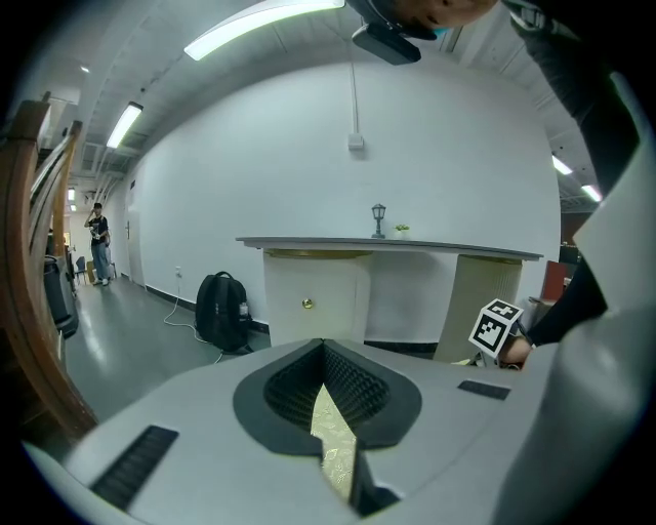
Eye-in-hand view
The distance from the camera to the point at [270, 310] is 46.3 cm.
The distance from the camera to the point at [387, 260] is 85.6 cm.
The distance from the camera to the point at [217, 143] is 95.5 cm.
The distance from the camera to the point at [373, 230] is 83.6 cm.
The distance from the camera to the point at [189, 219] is 112.4 cm.
